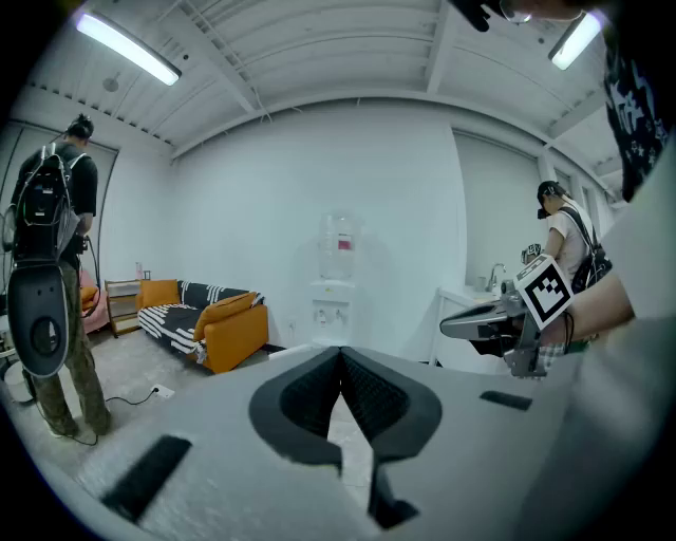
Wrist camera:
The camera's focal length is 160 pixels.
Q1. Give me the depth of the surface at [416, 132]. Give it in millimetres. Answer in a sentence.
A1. In camera coordinates, the surface at [416, 132] has a depth of 1181 millimetres.

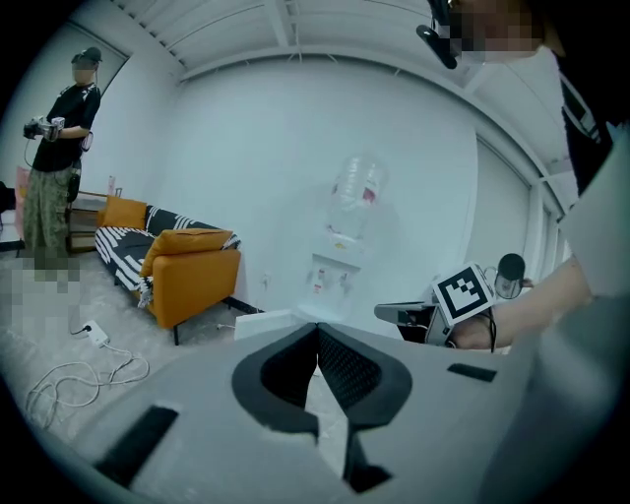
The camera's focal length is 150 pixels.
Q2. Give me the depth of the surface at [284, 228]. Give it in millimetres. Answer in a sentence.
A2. In camera coordinates, the surface at [284, 228] has a depth of 1102 millimetres.

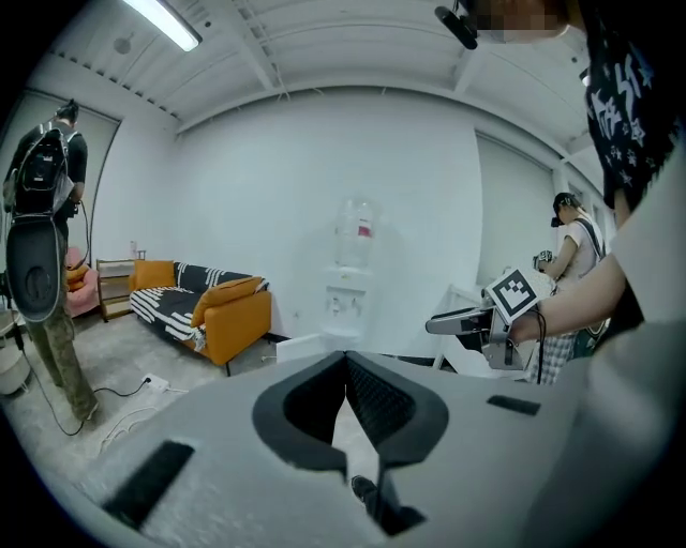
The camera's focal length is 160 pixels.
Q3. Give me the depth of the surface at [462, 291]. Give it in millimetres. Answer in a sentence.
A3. In camera coordinates, the surface at [462, 291] has a depth of 1063 millimetres.

